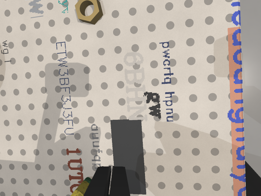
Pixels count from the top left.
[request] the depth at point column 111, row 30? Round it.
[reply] Roughly 18 centimeters from the viewpoint.
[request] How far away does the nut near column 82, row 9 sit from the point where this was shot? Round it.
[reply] 17 centimeters, roughly.
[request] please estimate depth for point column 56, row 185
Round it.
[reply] Approximately 20 centimeters.
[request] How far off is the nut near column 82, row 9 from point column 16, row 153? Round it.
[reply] Just about 15 centimeters.
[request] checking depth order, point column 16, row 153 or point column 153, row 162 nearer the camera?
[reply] The closer one is point column 153, row 162.
